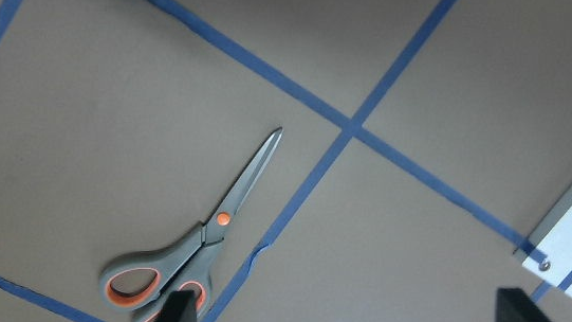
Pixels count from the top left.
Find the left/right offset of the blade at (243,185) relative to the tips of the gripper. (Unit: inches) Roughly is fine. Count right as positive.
-2
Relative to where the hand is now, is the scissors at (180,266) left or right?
left
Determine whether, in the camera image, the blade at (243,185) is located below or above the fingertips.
Above.
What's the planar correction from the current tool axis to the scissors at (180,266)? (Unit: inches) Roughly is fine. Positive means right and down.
[-4, 3]
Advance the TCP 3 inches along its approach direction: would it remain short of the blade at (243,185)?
Yep.
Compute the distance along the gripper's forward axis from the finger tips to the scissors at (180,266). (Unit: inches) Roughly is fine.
8
